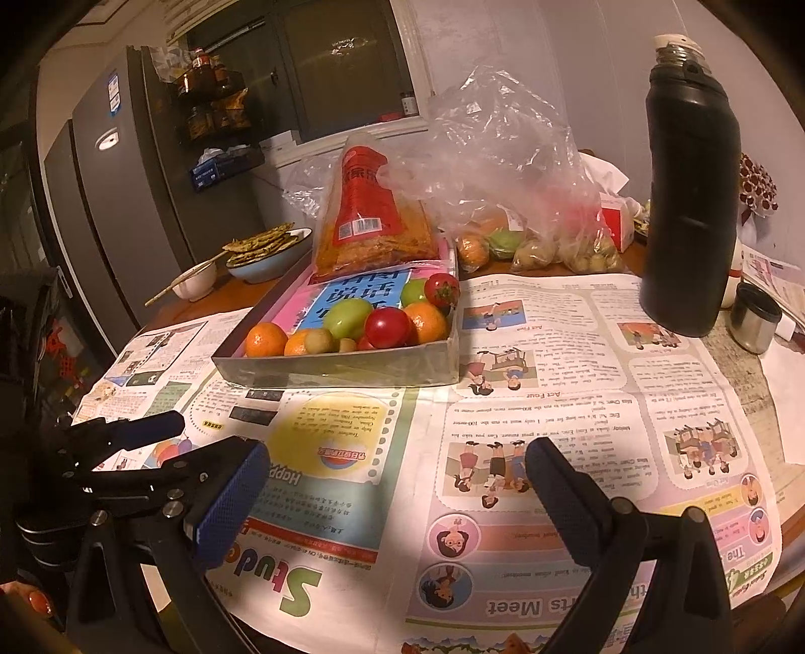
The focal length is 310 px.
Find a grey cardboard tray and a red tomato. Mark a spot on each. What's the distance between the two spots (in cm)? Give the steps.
Grey cardboard tray: at (431, 364), depth ≈ 21.4 cm
Red tomato: at (387, 328), depth ≈ 20.5 cm
Gap in the image plane ≈ 3.9 cm
Depth gap = 21.4 - 20.5 = 0.9 cm
Distance = √(gap in the image plane² + depth gap²) = √(3.9² + 0.9²) = 4.0 cm
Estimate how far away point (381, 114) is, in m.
1.08
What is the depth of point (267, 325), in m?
0.26
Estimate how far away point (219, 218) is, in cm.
100.7
